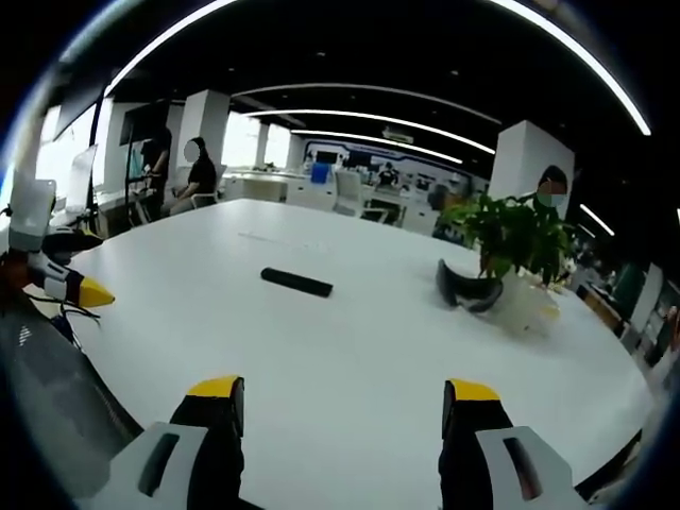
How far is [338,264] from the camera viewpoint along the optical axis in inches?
22.66

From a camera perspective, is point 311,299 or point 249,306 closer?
point 249,306

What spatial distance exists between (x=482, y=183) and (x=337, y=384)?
5.343m

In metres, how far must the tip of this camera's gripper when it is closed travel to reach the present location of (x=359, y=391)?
0.147

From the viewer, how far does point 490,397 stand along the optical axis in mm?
74

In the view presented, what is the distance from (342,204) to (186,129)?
10.259 ft

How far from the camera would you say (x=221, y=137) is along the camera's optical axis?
125.01 inches

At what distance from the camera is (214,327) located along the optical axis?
29.0 cm

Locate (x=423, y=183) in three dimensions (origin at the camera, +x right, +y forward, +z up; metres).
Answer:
(1.814, 4.486, 2.001)

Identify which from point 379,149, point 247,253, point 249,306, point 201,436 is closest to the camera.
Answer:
point 201,436

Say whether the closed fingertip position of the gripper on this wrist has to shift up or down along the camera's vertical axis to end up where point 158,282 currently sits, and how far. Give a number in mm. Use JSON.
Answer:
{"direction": "up", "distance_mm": 37}

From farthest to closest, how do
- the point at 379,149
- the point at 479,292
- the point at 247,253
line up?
the point at 379,149
the point at 247,253
the point at 479,292

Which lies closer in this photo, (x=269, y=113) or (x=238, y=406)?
(x=238, y=406)

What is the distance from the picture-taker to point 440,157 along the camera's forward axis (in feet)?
14.273

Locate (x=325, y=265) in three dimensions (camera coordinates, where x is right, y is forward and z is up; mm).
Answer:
(-40, 558, 20)

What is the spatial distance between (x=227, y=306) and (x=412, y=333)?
319 mm

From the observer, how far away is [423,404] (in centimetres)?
23.3

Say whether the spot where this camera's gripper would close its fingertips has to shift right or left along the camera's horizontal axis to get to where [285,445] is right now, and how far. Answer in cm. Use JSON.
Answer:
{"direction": "left", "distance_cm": 6.6}

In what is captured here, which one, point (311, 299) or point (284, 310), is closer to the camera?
point (284, 310)

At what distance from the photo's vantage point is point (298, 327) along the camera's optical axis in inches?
13.11

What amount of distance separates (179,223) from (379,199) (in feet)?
7.572

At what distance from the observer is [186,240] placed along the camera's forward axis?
21.77 inches

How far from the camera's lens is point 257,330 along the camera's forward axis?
1.011 ft

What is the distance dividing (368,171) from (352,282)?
481.7cm

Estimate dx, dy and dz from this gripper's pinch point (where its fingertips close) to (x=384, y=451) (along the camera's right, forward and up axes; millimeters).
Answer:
(32, 46, -126)

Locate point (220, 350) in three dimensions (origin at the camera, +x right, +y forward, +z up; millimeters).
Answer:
(-163, 257, -103)

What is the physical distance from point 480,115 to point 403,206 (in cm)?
217.5
